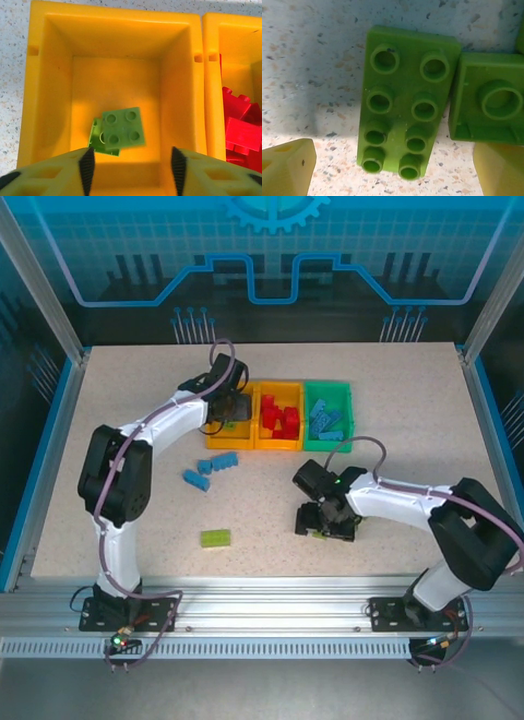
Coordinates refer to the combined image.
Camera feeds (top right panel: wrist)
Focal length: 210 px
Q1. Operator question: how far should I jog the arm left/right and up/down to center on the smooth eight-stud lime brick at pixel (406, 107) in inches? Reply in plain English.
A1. Correction is 0.2 inches right and 1.0 inches up.

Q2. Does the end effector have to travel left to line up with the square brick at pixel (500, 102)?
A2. no

